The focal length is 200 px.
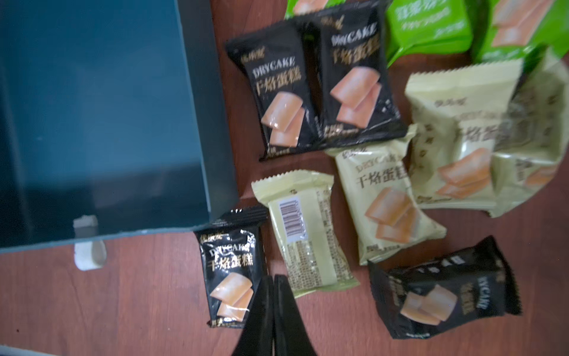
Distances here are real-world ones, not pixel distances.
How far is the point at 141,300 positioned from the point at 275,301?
0.473 feet

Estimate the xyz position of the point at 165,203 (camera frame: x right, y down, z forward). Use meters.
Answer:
(-0.086, 0.020, 0.154)

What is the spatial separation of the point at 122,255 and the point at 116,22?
0.17m

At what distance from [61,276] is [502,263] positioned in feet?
1.02

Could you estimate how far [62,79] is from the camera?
157 mm

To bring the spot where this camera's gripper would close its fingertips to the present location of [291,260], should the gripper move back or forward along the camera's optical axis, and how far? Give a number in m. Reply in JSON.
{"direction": "forward", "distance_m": 0.034}

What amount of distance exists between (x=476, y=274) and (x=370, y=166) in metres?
0.08

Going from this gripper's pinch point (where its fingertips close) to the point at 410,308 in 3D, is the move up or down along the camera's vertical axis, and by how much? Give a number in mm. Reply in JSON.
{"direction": "down", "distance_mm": 21}

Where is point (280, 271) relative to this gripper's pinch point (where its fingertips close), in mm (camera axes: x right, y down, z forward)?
(2, 15, 52)

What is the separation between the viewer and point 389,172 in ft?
0.38

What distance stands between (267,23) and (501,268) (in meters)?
0.20

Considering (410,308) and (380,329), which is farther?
(380,329)

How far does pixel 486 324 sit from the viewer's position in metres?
0.14

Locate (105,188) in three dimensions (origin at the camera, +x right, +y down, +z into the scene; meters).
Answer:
(-0.135, 0.009, 0.157)

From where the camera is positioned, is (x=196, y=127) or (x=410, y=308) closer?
(x=196, y=127)

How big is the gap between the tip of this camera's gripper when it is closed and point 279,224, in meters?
0.04

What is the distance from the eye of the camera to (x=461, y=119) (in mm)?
102

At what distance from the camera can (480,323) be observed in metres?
0.14

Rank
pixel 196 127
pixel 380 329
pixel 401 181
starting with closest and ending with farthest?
pixel 196 127
pixel 401 181
pixel 380 329

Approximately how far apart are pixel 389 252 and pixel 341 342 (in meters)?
0.07

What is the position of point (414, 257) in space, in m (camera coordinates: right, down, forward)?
(0.096, 0.053, 0.139)

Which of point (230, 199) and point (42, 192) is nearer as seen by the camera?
point (230, 199)

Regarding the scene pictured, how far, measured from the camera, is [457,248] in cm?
13.7

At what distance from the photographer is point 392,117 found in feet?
0.36

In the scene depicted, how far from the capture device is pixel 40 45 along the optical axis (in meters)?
0.16

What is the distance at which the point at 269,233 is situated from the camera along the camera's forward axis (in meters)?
0.15

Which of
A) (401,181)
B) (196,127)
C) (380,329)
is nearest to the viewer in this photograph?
(196,127)
